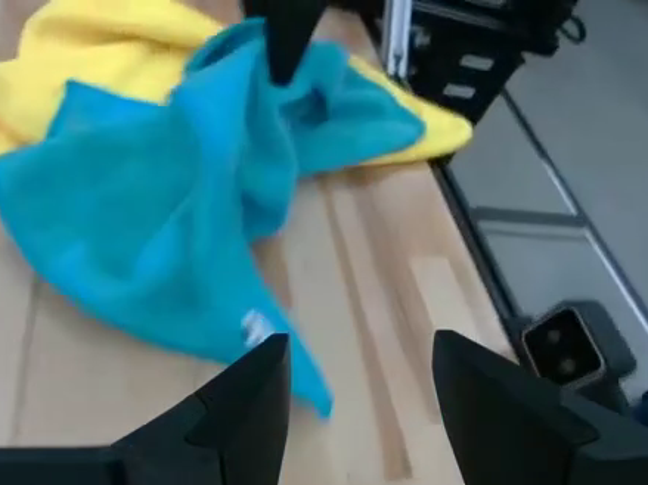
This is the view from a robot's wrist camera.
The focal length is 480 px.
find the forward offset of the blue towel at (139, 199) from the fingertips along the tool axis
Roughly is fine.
17cm
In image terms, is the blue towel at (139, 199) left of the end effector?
yep
